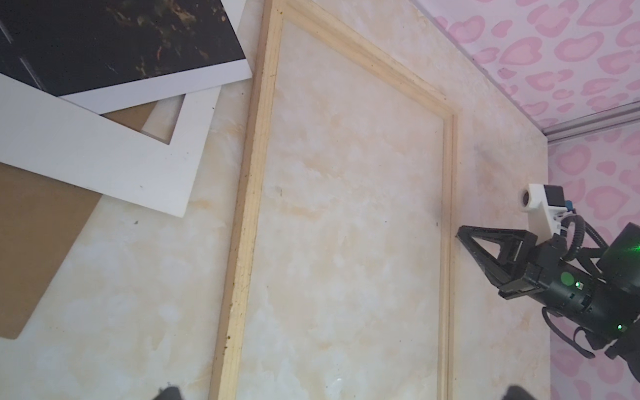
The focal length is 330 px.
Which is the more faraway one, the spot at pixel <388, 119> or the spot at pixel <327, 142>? The spot at pixel <388, 119>
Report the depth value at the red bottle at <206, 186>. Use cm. The camera can't see the red bottle from here.
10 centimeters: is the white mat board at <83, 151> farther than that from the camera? Yes
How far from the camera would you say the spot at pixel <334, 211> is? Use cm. 37.1 centimeters
